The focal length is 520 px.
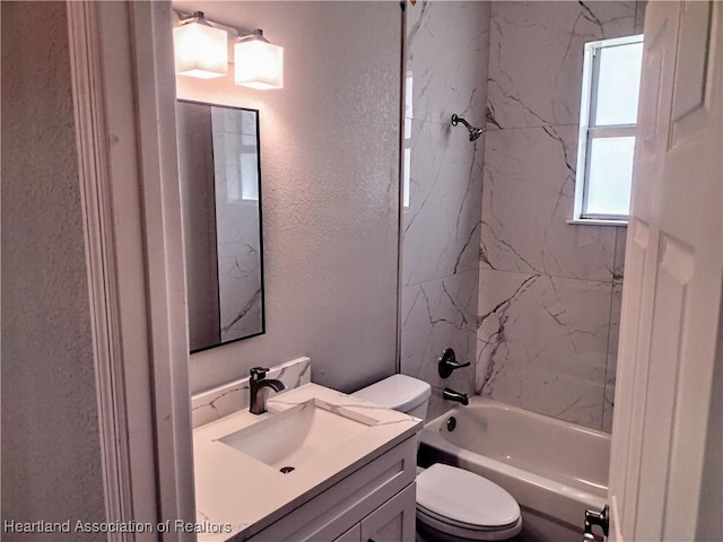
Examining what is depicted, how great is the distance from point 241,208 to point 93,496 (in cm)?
101

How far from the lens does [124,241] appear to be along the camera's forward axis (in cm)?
69

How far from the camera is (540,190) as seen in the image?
9.04 ft

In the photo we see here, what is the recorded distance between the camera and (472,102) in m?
2.73

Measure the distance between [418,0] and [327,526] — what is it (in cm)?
209

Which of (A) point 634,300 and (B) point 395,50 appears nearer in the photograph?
(A) point 634,300

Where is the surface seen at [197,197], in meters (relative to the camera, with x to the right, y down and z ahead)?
(-0.49, -0.22, 1.54)

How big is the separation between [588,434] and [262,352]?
1.87m

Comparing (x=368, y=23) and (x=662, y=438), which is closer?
(x=662, y=438)

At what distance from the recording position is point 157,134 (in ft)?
2.33

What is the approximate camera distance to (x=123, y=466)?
2.45ft

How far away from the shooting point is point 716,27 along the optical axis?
16.0 inches

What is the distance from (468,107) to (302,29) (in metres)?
1.21

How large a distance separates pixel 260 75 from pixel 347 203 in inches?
24.5

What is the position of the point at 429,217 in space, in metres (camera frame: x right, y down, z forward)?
(0.33, -0.26, 2.54)

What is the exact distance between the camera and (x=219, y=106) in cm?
155

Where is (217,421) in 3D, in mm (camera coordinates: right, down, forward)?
(-449, 470, 1625)

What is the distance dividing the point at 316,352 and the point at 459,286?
112cm

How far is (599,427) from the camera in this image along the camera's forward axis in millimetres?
2742

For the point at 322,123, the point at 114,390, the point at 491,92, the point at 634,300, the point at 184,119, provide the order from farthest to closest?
the point at 491,92 → the point at 322,123 → the point at 184,119 → the point at 634,300 → the point at 114,390

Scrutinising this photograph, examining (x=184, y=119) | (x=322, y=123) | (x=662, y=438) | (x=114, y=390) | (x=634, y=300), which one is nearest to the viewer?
(x=662, y=438)

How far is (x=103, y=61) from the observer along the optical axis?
2.12 feet

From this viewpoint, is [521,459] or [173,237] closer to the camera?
[173,237]
